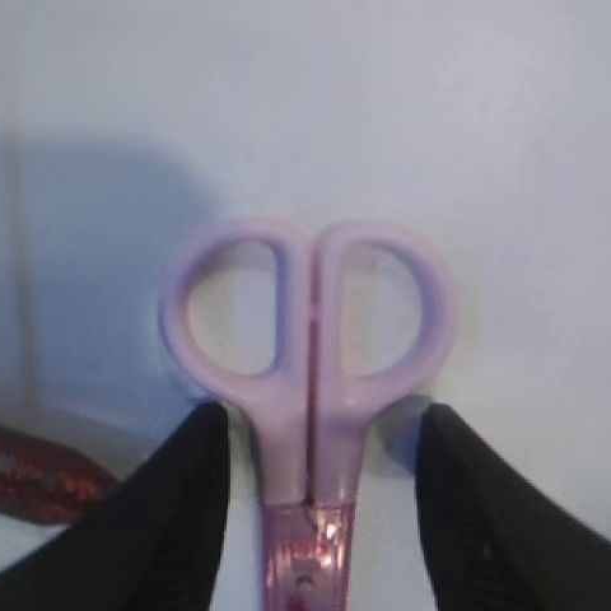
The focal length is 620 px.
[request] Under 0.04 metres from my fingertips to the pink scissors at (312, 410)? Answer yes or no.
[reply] Yes
